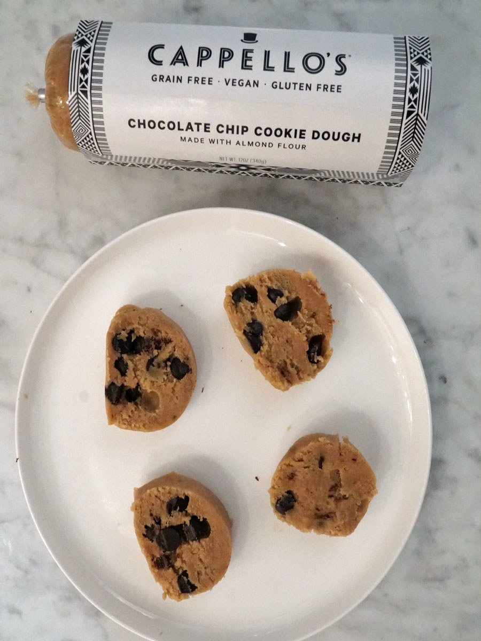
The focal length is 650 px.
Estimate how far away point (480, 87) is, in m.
0.28
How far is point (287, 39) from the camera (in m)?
0.24
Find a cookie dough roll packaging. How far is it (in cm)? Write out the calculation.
Location: (241, 100)
Edges: (26, 90), (427, 109)
Size in the image = sqrt((427 - 26)^2 + (109 - 90)^2) = 401 px
Real size: about 14.5 cm
Depth = focal length * real size / size in the image = 650 * 14.5 / 401 = 23.5 cm
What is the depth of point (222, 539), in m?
0.26
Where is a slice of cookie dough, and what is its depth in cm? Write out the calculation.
Location: (182, 534)
Edges: (163, 477), (201, 591)
Size in the image = sqrt((201 - 163)^2 + (591 - 477)^2) = 120 px
Real size: about 4.7 cm
Depth = focal length * real size / size in the image = 650 * 4.7 / 120 = 25.5 cm
